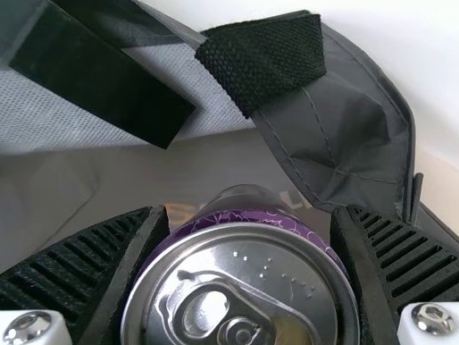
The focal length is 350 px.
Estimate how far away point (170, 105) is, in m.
0.140
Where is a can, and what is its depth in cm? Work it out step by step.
Position in the image: (239, 317)
Opposite edges: (129, 296), (353, 296)
Size in pixels = 353 - 129 = 224 px
Physical size ≈ 5.2 cm
Distance = focal length · physical size / size in pixels = 350 · 5.2 / 224 = 8.1 cm
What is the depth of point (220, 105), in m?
0.162
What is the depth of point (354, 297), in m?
0.084
